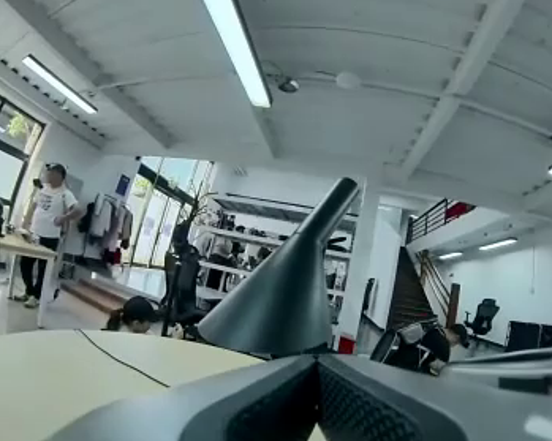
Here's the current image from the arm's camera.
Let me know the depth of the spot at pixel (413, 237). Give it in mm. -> In this image, the depth of the spot at pixel (413, 237) is roughly 5028 mm.
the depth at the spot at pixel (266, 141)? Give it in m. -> In this image, the depth of the spot at pixel (266, 141) is roughly 2.600 m.
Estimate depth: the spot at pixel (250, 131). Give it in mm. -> The camera sees the spot at pixel (250, 131) at a depth of 2758 mm.
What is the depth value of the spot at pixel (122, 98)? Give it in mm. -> The distance from the camera to the spot at pixel (122, 98) is 2424 mm.
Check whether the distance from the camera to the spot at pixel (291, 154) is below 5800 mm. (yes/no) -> Yes.
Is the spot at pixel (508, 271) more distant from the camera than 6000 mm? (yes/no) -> No.
